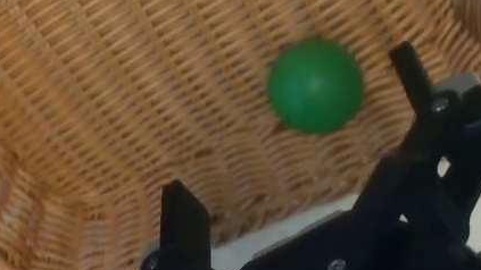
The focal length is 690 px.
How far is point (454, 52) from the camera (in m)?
0.32
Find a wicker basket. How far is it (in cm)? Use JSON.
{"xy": [35, 82], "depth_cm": 36.5}
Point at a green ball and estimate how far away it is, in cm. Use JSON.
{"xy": [315, 93], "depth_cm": 31.0}
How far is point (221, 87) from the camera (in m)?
0.35
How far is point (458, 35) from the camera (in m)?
0.32
